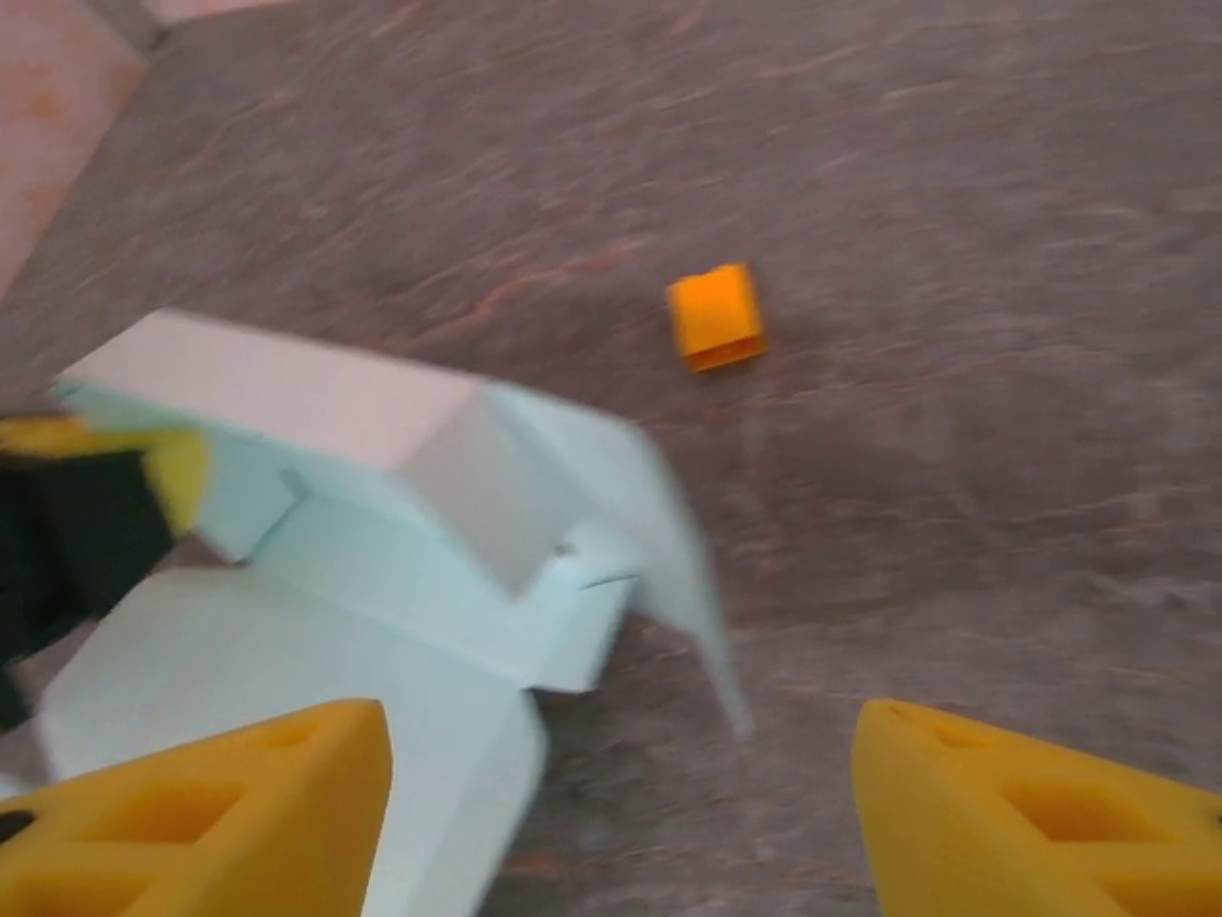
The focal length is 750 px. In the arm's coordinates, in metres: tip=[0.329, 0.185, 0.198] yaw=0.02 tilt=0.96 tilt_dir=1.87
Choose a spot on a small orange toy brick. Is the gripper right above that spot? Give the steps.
Small orange toy brick: at (718, 333)
Going straight down, the gripper lands at: (818, 784)
Error right in the image ≈ -0.020 m
Error up in the image ≈ 0.172 m
Image right, in the arm's axes = (cos(yaw), sin(yaw)) = (cos(0.02), sin(0.02)) = (1.000, 0.020)
Image up, in the arm's axes = (-sin(yaw), cos(yaw)) = (-0.020, 1.000)
Move = error right × image right + error up × image up = -0.020 × (1.000, 0.020) + 0.172 × (-0.020, 1.000) = (-0.023, 0.172) m
Target = tip + move = (0.329, 0.185) + (-0.023, 0.172) = (0.306, 0.357) m
Distance to move = √((-0.023)² + 0.172²) = 0.174 m
Lined up (within 0.02 m)? 0.174 ≥ 0.02, so no
